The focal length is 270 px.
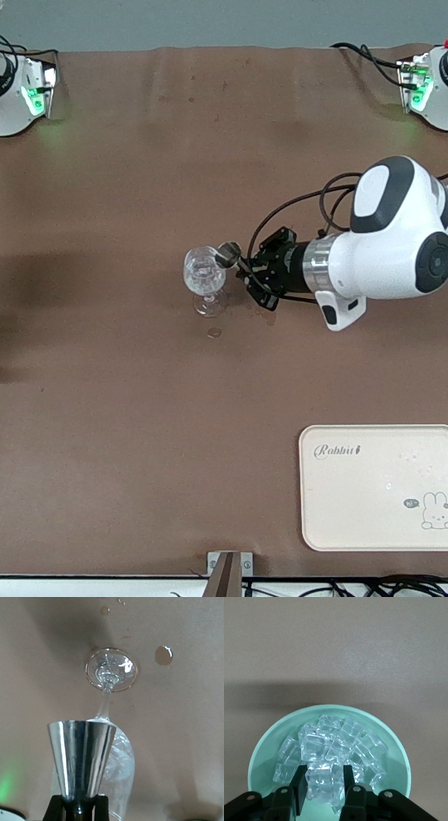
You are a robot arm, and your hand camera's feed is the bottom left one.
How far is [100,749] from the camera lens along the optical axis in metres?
0.138

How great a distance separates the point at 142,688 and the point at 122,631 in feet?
0.289

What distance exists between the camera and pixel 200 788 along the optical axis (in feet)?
1.789

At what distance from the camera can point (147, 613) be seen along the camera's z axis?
29.0cm

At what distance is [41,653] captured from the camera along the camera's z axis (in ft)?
1.118

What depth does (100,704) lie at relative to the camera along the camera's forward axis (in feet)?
1.303

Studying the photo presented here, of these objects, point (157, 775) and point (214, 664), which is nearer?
point (214, 664)

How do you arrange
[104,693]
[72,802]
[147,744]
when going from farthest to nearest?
[147,744] > [104,693] > [72,802]

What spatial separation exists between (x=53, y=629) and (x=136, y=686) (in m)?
0.131

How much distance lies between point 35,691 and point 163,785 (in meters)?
0.333

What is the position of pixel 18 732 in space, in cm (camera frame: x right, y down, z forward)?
(-17.1, 4.2, 47.2)

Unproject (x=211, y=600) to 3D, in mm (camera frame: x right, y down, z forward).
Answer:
(98, -108, 274)

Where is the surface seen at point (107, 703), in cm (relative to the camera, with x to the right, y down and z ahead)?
(-0.7, -0.8, 39.3)

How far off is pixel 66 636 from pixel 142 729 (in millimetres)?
194

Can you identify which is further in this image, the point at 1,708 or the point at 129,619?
the point at 1,708

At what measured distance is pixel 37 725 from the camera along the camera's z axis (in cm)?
45.3

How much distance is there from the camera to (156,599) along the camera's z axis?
0.279 metres

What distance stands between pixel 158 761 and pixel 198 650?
239 mm

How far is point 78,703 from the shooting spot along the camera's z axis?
1.317ft

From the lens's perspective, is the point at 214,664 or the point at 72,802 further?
the point at 214,664

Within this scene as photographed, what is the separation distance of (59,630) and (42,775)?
0.379 metres

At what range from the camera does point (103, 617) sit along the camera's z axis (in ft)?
0.977

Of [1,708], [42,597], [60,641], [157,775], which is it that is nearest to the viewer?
[42,597]
